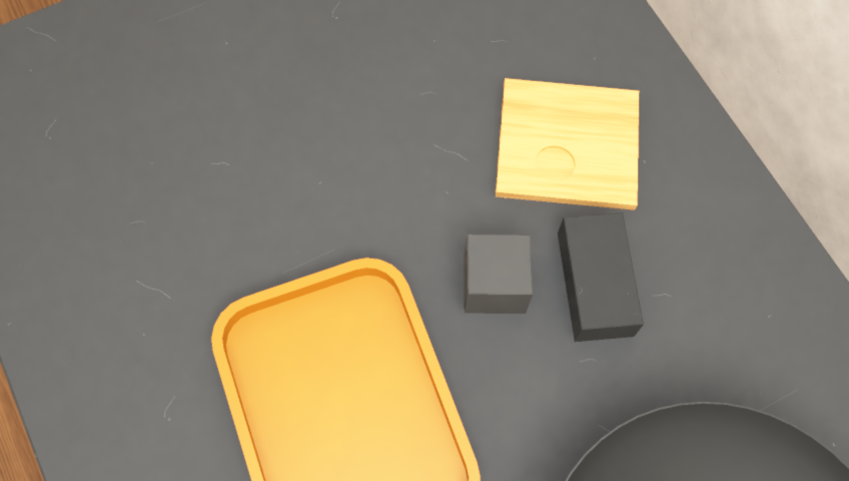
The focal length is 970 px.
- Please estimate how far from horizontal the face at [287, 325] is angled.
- Approx. 0°
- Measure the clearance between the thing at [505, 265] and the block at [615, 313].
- Approx. 27 millimetres
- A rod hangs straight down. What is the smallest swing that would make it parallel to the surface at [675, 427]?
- Approx. 38°
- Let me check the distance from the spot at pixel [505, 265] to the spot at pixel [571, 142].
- Approx. 129 millimetres
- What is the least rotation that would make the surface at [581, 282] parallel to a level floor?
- Approx. 0°
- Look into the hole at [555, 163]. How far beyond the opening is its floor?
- Approx. 3 millimetres
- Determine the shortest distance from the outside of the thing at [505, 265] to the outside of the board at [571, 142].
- Approx. 46 millimetres
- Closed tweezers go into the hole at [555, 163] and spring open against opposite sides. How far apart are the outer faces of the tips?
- Approx. 30 millimetres
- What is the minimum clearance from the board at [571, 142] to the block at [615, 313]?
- Approx. 17 millimetres
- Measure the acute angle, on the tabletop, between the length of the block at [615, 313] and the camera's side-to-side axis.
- Approx. 85°
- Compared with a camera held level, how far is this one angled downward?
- Approx. 68°
